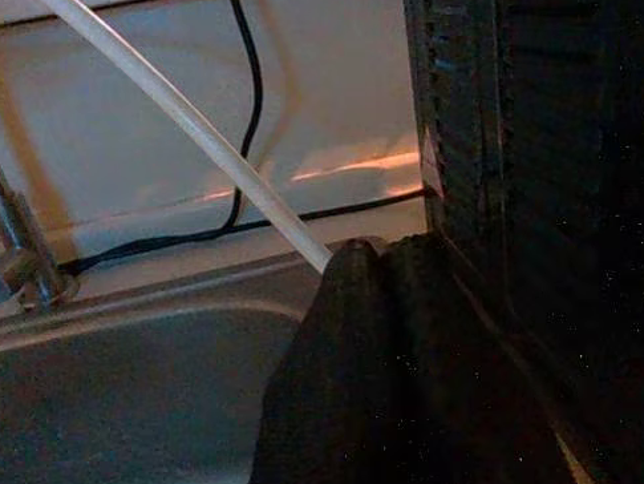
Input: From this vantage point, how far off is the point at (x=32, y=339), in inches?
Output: Maybe 16 inches.
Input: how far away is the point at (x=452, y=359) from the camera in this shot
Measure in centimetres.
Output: Roughly 6 centimetres.
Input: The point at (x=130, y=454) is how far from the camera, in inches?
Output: That's 16 inches.
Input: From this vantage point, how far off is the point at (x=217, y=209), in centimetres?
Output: About 45 centimetres from the camera.
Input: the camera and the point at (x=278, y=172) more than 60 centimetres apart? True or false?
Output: False
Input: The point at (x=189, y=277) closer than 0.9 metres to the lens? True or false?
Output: True
